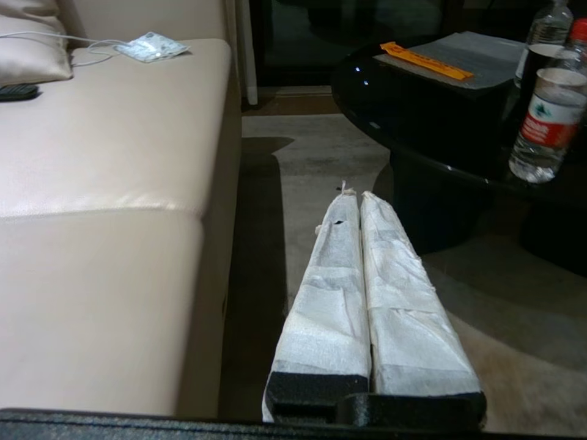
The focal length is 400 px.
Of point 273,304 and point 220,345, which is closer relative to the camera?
point 220,345

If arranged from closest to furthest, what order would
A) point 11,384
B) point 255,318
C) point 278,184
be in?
point 11,384 < point 255,318 < point 278,184

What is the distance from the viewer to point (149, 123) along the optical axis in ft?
2.423

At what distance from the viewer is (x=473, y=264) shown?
40.62 inches

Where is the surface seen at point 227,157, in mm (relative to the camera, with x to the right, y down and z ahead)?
(-137, -129, 838)

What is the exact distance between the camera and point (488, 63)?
3.272 feet

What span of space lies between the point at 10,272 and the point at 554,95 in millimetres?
687

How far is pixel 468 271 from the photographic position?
1.017 m

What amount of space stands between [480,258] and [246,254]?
2.107ft

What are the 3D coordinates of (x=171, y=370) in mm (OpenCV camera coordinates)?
(-111, 137, 365)

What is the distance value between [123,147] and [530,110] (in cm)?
62.9

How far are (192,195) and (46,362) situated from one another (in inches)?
11.30

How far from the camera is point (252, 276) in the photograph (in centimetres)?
102.4

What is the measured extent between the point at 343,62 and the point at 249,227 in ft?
1.722

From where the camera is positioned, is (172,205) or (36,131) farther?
(36,131)

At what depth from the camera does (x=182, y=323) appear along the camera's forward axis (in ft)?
1.338

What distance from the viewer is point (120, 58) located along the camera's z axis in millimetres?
996

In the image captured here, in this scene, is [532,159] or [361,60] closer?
[532,159]

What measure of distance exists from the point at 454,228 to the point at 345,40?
1241mm

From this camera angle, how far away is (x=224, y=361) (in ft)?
2.744

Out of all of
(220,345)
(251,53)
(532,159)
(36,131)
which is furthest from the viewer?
(251,53)

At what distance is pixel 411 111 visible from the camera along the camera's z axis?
77.5 centimetres

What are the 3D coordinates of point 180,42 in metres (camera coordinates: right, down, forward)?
(-0.307, -0.485, 1.105)
